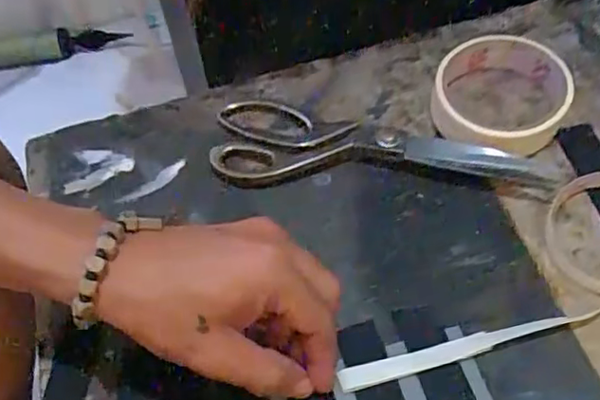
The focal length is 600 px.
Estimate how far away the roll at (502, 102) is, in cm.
40.8
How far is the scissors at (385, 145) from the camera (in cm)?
41.3
